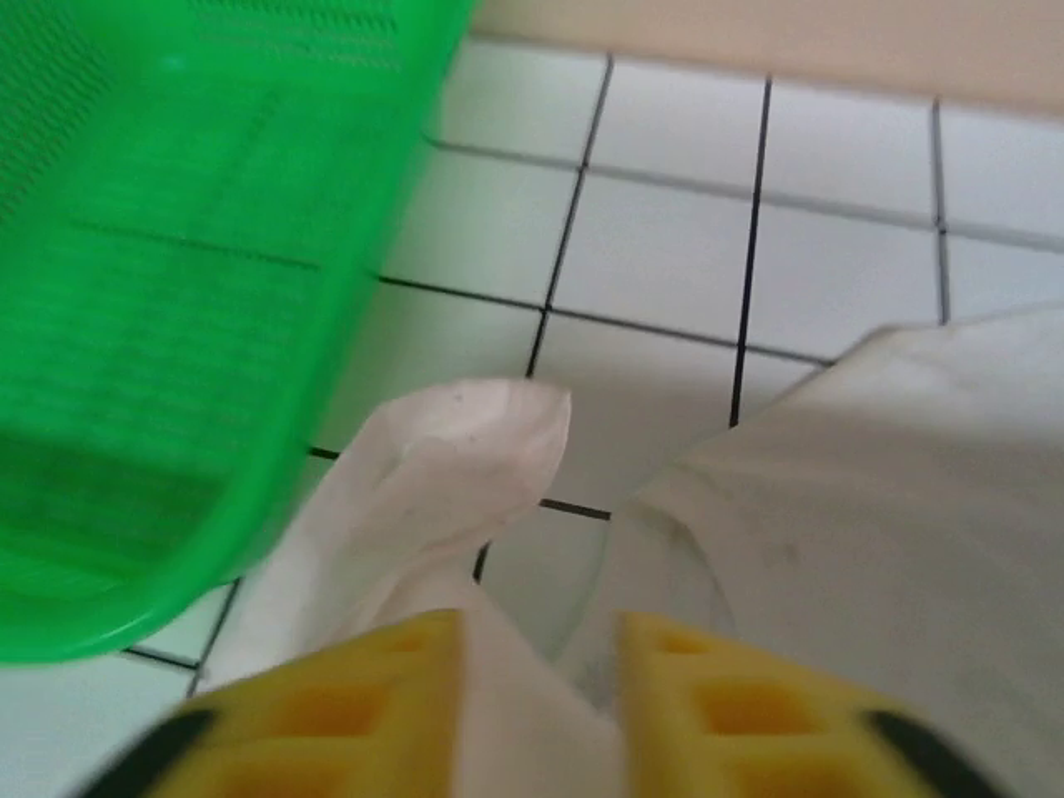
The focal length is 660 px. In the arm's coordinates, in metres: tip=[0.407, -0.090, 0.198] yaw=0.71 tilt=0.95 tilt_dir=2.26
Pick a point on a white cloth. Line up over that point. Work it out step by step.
White cloth: pixel (866, 532)
Going straight down, the gripper lands at: (523, 710)
Offset right in the picture: about 0.149 m
Offset up in the picture: about 0.070 m
Picture right, in the arm's axes = (cos(yaw), sin(yaw)) = (cos(0.71), sin(0.71)) = (0.758, 0.652)
Picture up, in the arm's axes = (-sin(yaw), cos(yaw)) = (-0.652, 0.758)
Move = offset right * picture right + offset up * picture up = 0.149 * (0.758, 0.652) + 0.070 * (-0.652, 0.758) = (0.067, 0.150) m
New position = tip + move = (0.407, -0.090) + (0.067, 0.150) = (0.474, 0.060) m
Length of the move = sqrt(0.067^2 + 0.150^2) = 0.164 m
Lined up already (within 0.02 m)? 0.164 >= 0.02, so no
